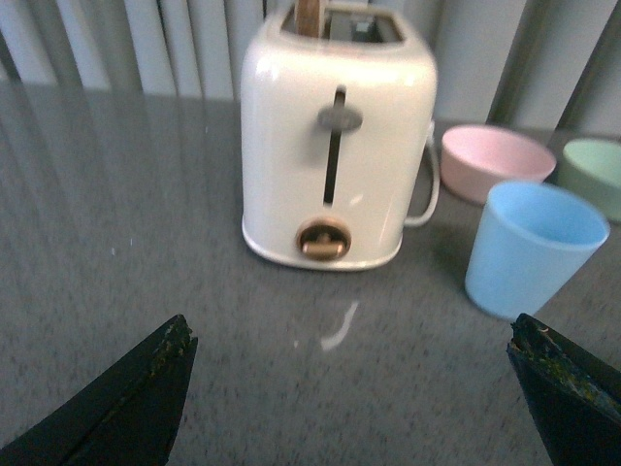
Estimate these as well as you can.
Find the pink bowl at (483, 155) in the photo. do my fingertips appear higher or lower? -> Lower.
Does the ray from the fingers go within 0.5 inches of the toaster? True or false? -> False.
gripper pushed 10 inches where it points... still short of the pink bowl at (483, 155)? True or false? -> True.
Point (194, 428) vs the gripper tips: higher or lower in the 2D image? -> Lower.
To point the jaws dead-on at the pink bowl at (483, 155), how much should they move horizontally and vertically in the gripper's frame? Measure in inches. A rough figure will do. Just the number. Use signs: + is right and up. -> [+8, -3]
